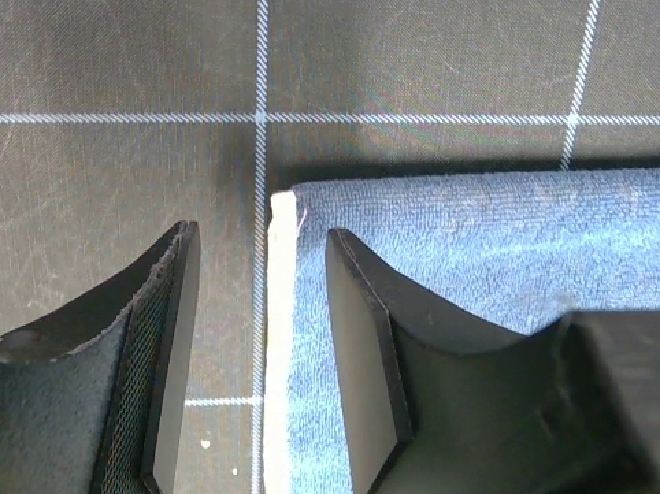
> What's the horizontal offset of the towel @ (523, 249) from the tool tip in this view? Answer in centimetres.
Right by 9 centimeters
